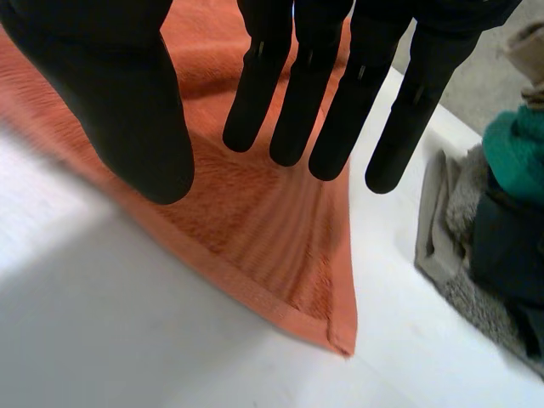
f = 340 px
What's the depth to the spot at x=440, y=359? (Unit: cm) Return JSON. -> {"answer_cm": 17.3}
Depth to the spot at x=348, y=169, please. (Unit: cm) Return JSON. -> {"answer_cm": 25.4}
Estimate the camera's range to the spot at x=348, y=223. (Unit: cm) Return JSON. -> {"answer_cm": 20.9}
